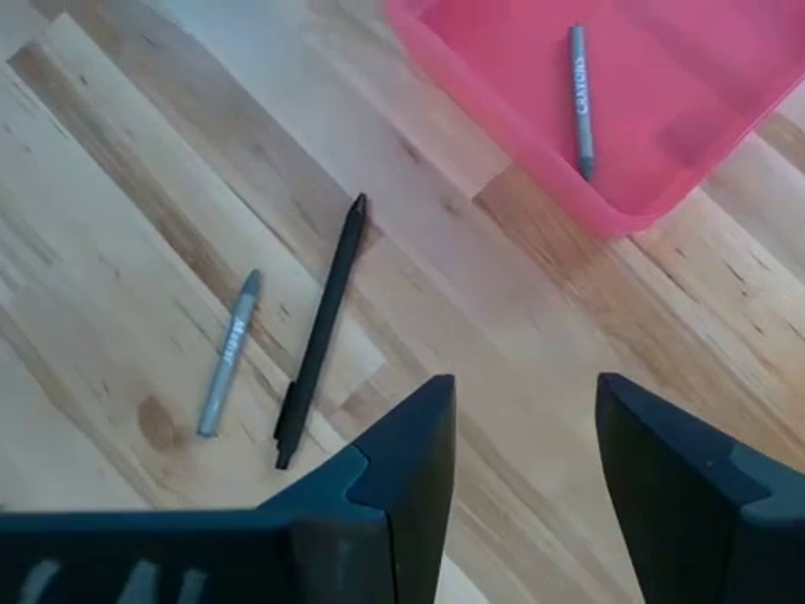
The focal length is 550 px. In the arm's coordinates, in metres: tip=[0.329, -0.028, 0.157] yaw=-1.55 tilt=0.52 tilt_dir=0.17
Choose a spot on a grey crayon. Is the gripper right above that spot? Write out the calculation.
Grey crayon: pixel (249, 292)
Going straight down, the gripper lands at: (532, 392)
Error right in the image: about -0.147 m
Error up in the image: about 0.051 m
Image right, in the arm's axes = (cos(yaw), sin(yaw)) = (cos(-1.55), sin(-1.55)) = (0.021, -1.000)
Image up, in the arm's axes = (-sin(yaw), cos(yaw)) = (1.000, 0.021)
Move = error right * image right + error up * image up = -0.147 * (0.021, -1.000) + 0.051 * (1.000, 0.021) = (0.048, 0.148) m
Goal = tip + move = (0.329, -0.028) + (0.048, 0.148) = (0.377, 0.120) m
Distance to move = sqrt(0.048^2 + 0.148^2) = 0.156 m
Lined up (within 0.02 m)? 0.156 >= 0.02, so no
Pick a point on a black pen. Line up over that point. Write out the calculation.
Black pen: pixel (301, 388)
Going straight down, the gripper lands at: (532, 392)
Error right in the image: about -0.117 m
Error up in the image: about 0.001 m
Image right, in the arm's axes = (cos(yaw), sin(yaw)) = (cos(-1.55), sin(-1.55)) = (0.021, -1.000)
Image up, in the arm's axes = (-sin(yaw), cos(yaw)) = (1.000, 0.021)
Move = error right * image right + error up * image up = -0.117 * (0.021, -1.000) + 0.001 * (1.000, 0.021) = (-0.001, 0.117) m
Goal = tip + move = (0.329, -0.028) + (-0.001, 0.117) = (0.328, 0.089) m
Distance to move = sqrt((-0.001)^2 + 0.117^2) = 0.117 m
Already lined up (within 0.02 m)? 0.117 >= 0.02, so no
